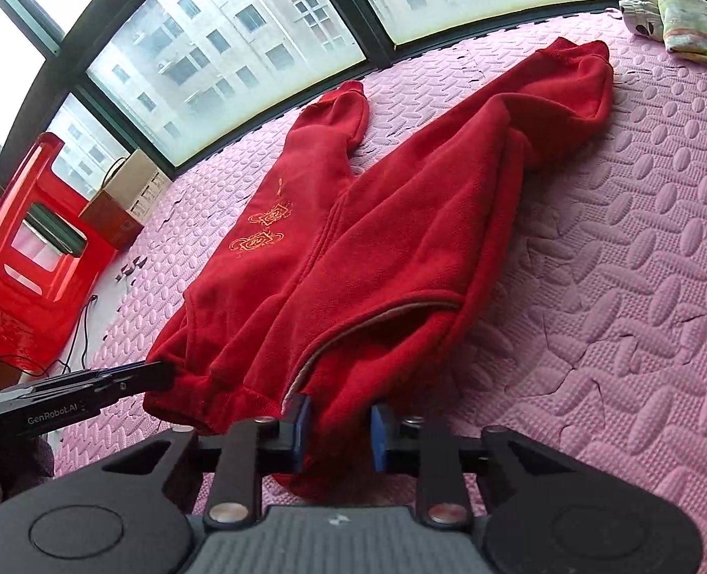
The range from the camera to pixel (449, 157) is 180 millimetres.
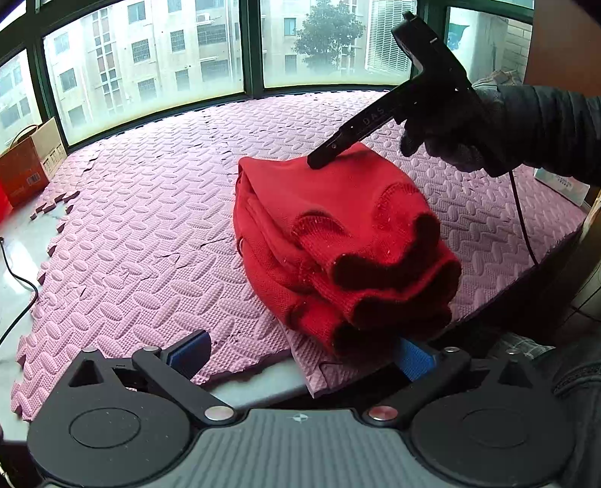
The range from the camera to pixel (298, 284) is 151 millimetres.
